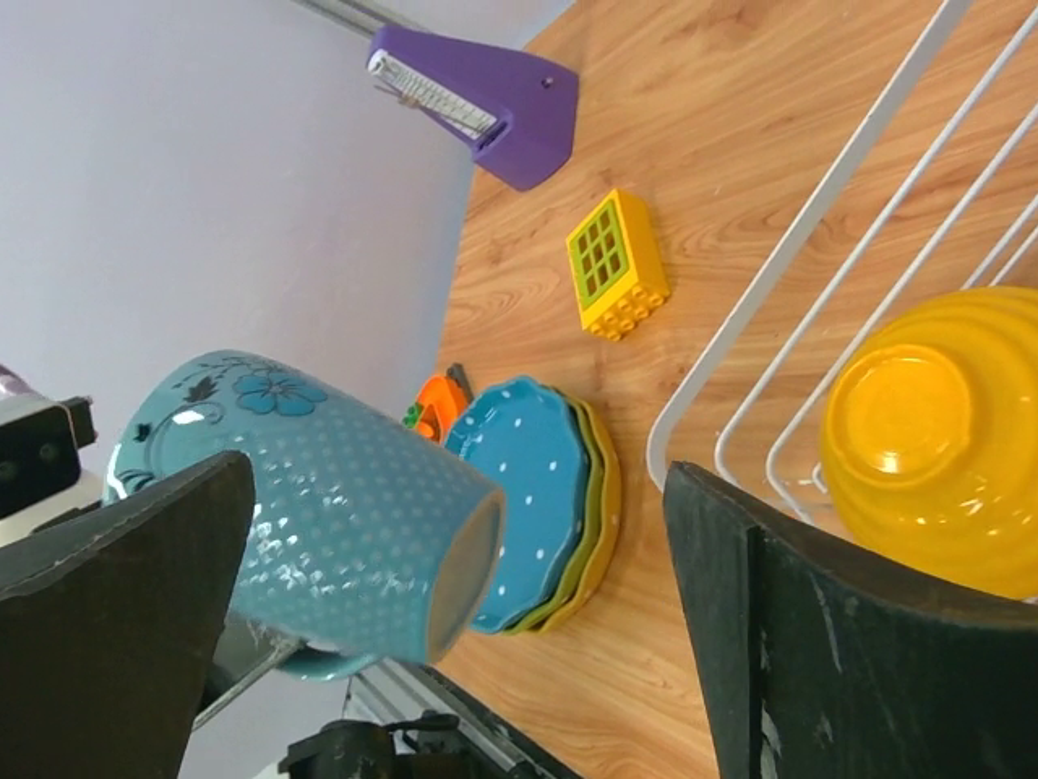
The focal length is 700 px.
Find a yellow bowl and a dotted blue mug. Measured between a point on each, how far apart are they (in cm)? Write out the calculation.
Yellow bowl: at (998, 430), depth ≈ 23.4 cm
Dotted blue mug: at (377, 526), depth ≈ 18.6 cm
Gap in the image plane ≈ 20.5 cm
Depth gap = 23.4 − 18.6 = 4.8 cm
Total distance = √(gap in the image plane² + depth gap²) = √(20.5² + 4.8²) = 21.1 cm
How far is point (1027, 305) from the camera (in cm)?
25.6
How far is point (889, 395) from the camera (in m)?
0.266
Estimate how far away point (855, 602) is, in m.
0.072
